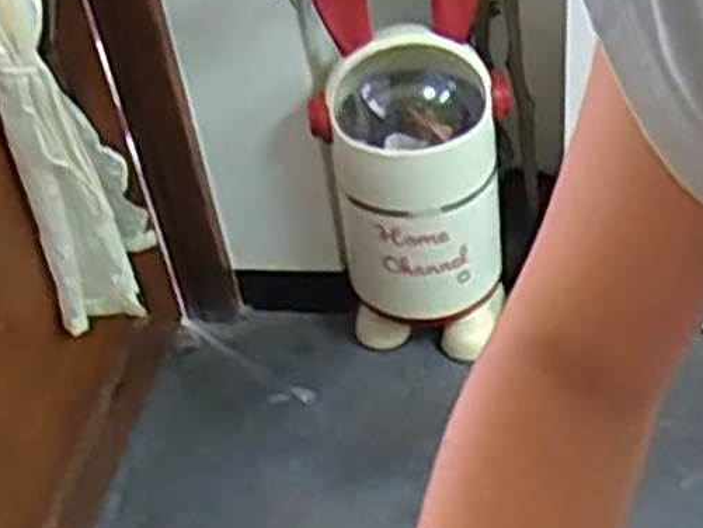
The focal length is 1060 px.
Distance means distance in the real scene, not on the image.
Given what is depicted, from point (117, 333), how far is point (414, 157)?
57.4 cm

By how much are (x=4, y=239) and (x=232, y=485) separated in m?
0.52

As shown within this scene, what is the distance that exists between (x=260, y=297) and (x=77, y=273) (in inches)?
22.84

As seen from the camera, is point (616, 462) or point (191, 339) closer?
point (616, 462)

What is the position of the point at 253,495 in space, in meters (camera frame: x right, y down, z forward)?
(-0.151, 0.360, 1.675)

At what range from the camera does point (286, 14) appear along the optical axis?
147.9 centimetres

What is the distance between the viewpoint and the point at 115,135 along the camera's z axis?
5.671 feet

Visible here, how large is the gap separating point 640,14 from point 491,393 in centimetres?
15.8

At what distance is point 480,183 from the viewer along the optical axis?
1.56 meters

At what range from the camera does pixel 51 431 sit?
1.57m

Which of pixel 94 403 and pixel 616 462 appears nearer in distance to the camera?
pixel 616 462

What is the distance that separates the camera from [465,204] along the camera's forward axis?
62.17 inches

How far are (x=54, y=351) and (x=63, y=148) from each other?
0.32 m

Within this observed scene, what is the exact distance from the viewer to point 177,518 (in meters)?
1.68

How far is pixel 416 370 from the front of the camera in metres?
1.84

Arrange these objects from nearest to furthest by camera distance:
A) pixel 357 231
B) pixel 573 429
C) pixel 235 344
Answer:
1. pixel 573 429
2. pixel 357 231
3. pixel 235 344

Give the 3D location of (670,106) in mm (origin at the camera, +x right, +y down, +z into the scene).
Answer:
(91, -45, 298)

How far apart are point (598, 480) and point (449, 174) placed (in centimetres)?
116.5

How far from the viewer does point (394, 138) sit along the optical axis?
4.993 ft

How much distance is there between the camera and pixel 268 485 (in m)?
1.68

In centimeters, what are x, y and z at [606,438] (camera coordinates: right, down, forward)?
(9.6, 6.6, 39.4)

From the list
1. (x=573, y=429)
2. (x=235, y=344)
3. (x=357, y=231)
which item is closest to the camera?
(x=573, y=429)

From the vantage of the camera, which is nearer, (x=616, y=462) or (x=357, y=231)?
(x=616, y=462)
